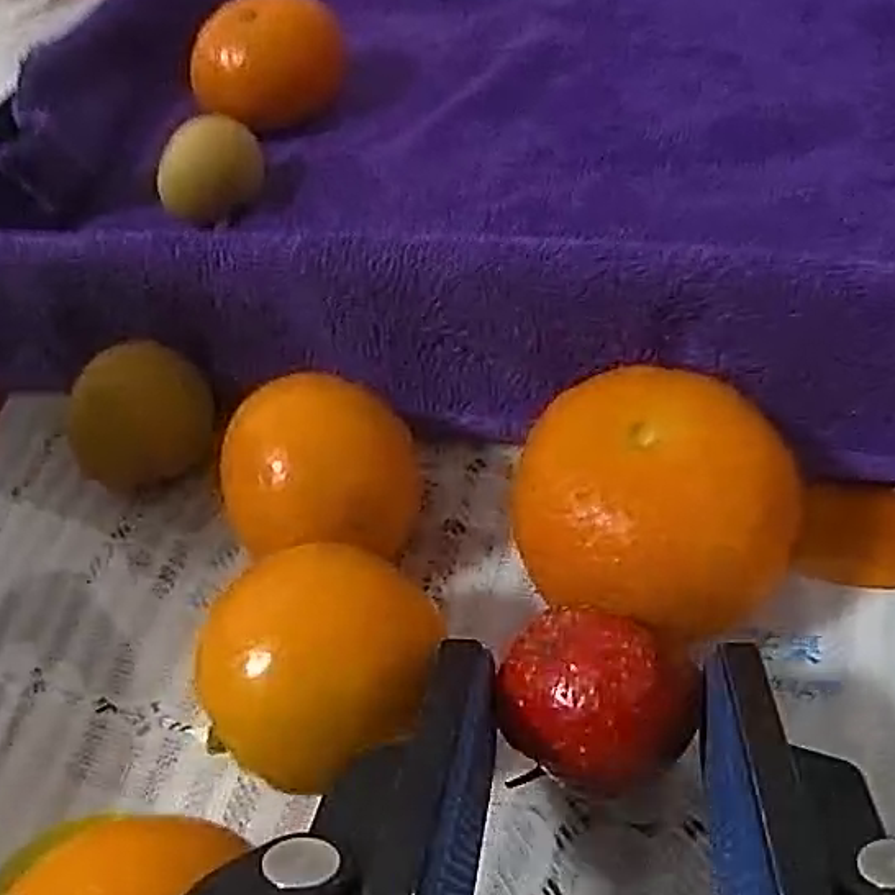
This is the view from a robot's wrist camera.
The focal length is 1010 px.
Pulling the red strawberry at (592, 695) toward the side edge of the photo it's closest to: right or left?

right

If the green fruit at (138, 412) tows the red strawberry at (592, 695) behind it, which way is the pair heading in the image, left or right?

left

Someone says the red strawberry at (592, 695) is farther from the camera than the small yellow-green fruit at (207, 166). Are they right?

no

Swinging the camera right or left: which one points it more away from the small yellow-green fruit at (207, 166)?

right

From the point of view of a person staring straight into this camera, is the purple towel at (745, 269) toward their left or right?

left

